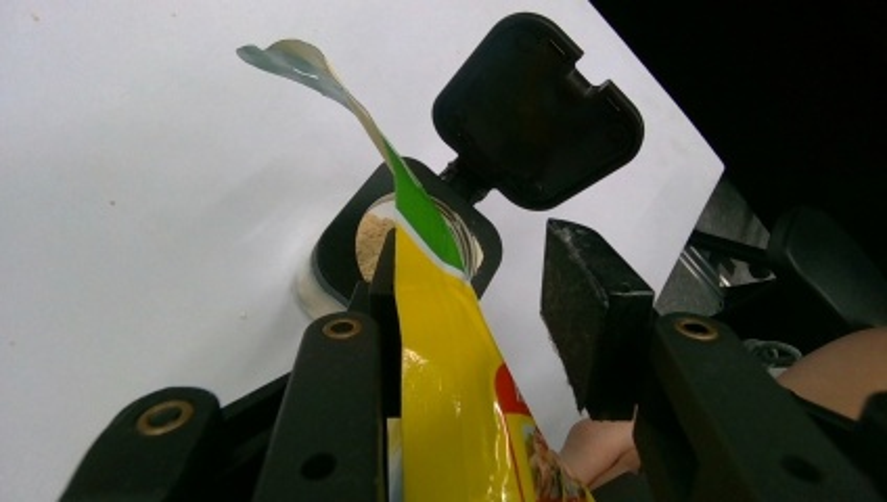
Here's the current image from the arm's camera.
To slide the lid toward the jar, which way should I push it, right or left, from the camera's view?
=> Left
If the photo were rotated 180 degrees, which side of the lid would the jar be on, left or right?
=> Right
